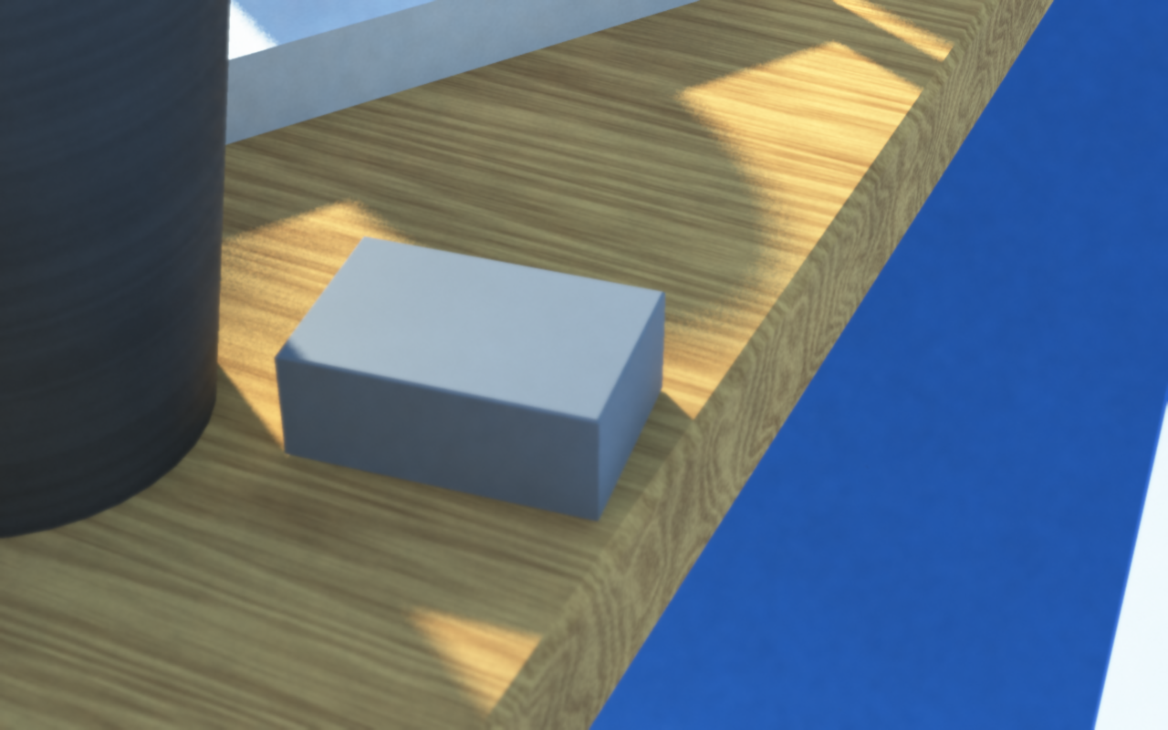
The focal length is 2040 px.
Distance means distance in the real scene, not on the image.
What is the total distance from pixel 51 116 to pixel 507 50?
0.554 ft

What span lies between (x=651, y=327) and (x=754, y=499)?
32.48 inches

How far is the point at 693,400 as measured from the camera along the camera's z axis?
1.053 ft

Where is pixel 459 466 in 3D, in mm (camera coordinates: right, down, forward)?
(-18, 15, 300)

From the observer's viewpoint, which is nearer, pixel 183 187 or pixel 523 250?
pixel 183 187

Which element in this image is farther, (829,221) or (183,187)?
(829,221)

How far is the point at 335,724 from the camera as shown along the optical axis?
0.874ft

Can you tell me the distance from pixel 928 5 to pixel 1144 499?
2.129 feet

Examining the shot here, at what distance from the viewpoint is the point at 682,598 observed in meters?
1.19

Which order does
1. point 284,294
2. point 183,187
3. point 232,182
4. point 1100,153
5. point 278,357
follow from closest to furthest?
point 183,187, point 278,357, point 284,294, point 232,182, point 1100,153

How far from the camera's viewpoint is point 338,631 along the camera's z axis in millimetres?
280

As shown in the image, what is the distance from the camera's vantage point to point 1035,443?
1.02 metres

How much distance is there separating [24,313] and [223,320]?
7.1cm

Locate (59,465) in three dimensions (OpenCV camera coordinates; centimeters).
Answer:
(-7.4, 1.4, 28.9)

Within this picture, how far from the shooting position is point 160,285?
282 millimetres

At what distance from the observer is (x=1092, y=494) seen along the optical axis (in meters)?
1.02

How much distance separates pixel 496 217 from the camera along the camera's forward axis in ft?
1.19

